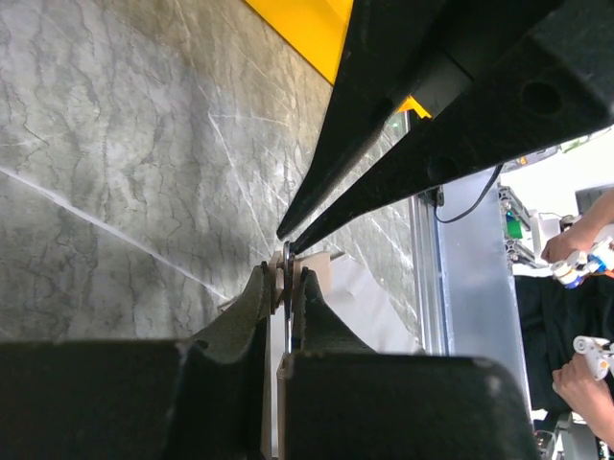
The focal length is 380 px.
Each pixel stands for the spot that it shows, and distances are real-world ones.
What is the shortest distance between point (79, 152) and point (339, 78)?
110mm

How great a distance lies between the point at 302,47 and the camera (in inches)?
10.65

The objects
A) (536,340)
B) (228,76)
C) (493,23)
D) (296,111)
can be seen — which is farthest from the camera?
(536,340)

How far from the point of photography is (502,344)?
2.157 feet

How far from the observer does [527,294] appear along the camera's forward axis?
101.9 centimetres

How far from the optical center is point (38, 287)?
0.131m

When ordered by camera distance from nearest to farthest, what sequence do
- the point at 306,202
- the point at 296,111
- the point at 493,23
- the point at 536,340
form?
the point at 493,23, the point at 306,202, the point at 296,111, the point at 536,340

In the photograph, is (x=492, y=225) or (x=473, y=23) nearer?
(x=473, y=23)

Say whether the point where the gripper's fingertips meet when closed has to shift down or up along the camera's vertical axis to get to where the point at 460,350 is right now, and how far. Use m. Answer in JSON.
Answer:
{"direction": "down", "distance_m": 0.131}

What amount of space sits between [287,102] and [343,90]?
0.169 m

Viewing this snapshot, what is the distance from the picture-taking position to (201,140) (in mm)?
197

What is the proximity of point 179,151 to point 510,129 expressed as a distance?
15.2 centimetres

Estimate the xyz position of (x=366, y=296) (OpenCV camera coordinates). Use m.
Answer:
(0.050, 0.052, 0.305)

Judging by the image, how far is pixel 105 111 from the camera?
15.8cm

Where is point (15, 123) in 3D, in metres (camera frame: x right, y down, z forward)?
(-0.103, -0.039, 0.132)

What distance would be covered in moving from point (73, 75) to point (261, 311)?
0.422 feet

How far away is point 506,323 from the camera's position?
2.303 feet

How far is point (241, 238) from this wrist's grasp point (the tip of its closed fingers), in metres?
0.069

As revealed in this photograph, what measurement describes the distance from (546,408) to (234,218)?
1061 millimetres

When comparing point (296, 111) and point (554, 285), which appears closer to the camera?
point (296, 111)

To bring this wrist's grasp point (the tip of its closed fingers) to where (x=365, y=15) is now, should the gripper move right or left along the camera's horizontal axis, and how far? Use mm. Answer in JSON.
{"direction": "right", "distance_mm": 19}

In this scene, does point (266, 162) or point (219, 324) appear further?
point (266, 162)

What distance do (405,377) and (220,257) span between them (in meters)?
0.172

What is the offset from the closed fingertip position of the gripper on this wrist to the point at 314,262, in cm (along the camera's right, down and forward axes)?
(0.9, -0.6, 0.4)

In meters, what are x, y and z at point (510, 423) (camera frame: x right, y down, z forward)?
(0.017, 0.015, 0.030)

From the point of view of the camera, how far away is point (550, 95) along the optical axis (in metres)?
0.065

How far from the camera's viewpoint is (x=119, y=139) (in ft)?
0.530
